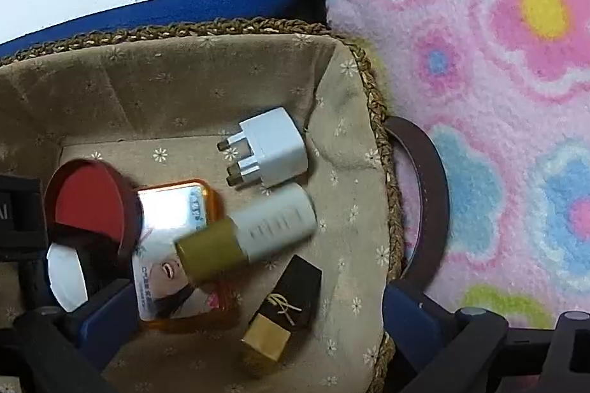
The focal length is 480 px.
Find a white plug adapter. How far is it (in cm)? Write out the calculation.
Position in the image: (266, 146)
Endpoints: (253, 117), (273, 186)
Size in pixels = √((273 − 253)² + (186 − 117)²) = 72 px
True size ≈ 4.2 cm
Distance from the camera = focal length × true size ÷ size in pixels = 480 × 4.2 ÷ 72 = 28.0 cm
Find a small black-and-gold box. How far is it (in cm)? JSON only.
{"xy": [283, 313], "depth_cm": 24.4}
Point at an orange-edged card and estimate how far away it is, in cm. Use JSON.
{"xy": [174, 260], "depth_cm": 27.1}
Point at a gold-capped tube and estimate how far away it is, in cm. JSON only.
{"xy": [247, 230], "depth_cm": 26.4}
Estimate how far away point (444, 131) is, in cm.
19.2
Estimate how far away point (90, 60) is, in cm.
23.2
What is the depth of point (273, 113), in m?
0.27
